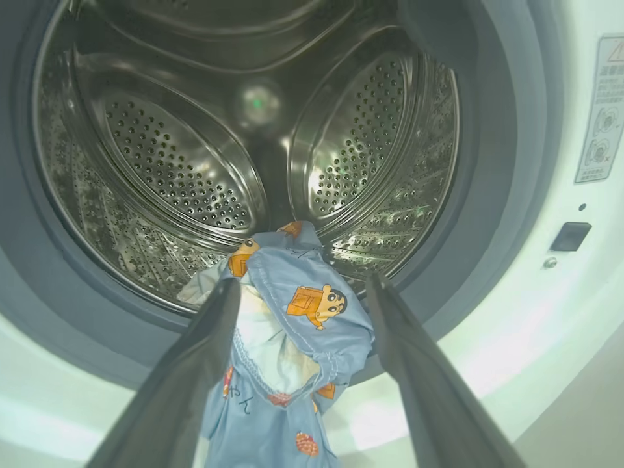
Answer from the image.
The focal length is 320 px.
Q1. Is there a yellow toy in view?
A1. No.

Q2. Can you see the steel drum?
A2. Yes.

